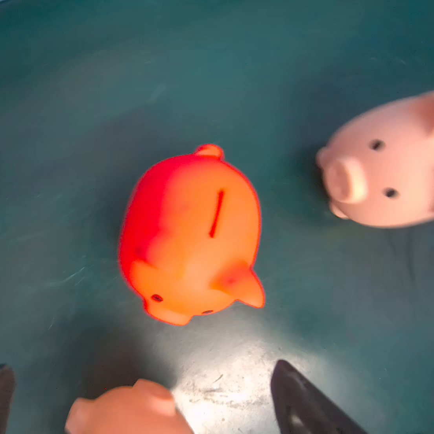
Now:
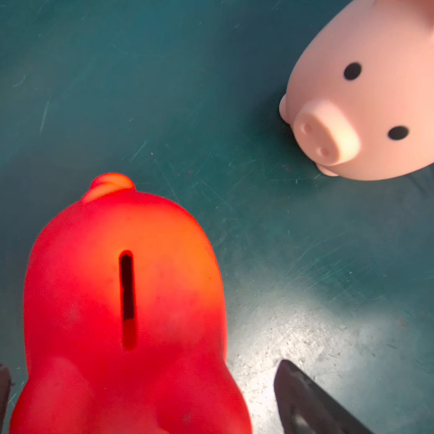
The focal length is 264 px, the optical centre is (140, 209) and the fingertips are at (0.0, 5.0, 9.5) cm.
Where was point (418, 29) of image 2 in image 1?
[420, 134]
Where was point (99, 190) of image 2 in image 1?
[207, 151]
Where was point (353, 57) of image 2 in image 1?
[379, 137]
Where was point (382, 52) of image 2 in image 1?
[397, 140]
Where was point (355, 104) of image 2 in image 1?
[372, 166]
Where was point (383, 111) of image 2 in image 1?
[387, 176]
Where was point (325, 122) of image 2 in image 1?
[349, 171]
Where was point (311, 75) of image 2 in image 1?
[348, 139]
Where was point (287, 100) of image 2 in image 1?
[325, 150]
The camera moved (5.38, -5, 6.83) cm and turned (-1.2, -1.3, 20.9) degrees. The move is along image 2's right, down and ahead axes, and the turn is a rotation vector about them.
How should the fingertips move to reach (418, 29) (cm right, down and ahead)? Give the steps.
Same point in image 1: (420, 134)
Lens distortion: small, but non-square pixels can throw off triangulation
Depth by eye ≈ 11.7 cm
Right of the camera ≈ 12.3 cm
Down from the camera ≈ -7.5 cm
From the fingertips = (right, down, depth) - fingertips = (12.3, -7.5, 11.7) - (0.0, 5.0, 9.5) = (12.3, -12.5, 2.2) cm
Is that point where the fingertips would close? no
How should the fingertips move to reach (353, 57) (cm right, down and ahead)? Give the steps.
Same point in image 1: (379, 137)
Lens distortion: small, but non-square pixels can throw off triangulation
Depth by eye ≈ 13.5 cm
Right of the camera ≈ 10.9 cm
Down from the camera ≈ -7.3 cm
From the fingertips = (right, down, depth) - fingertips = (10.9, -7.3, 13.5) - (0.0, 5.0, 9.5) = (10.9, -12.3, 4.0) cm
Is that point where the fingertips would close? no
